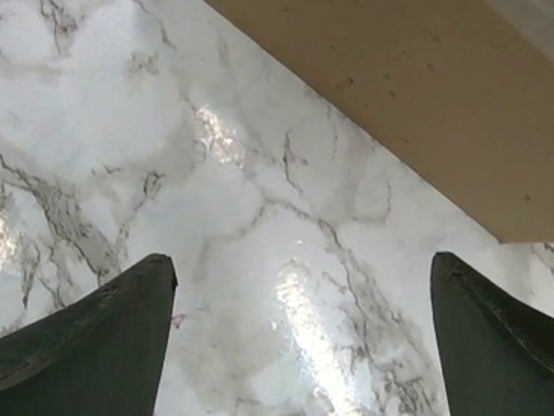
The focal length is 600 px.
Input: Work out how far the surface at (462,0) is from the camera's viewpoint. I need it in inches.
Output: Depth: 6.8 in.
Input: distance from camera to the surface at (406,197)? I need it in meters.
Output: 0.322 m, roughly.
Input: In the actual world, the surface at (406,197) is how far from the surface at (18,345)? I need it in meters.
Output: 0.256 m
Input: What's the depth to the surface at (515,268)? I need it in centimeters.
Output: Around 32.8 cm.
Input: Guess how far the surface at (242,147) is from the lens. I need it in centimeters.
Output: Somewhere near 31.1 cm.
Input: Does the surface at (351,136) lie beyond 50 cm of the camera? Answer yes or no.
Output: No
